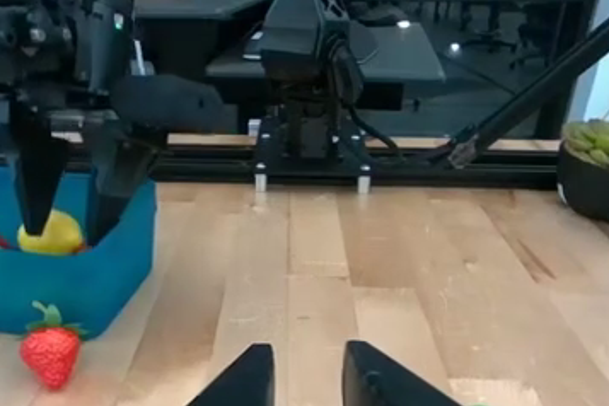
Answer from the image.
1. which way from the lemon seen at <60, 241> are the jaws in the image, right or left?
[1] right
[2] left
[1] right
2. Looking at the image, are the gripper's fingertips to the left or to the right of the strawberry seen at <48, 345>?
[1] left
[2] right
[2] right
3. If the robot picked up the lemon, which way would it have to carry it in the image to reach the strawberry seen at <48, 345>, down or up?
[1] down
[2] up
[1] down
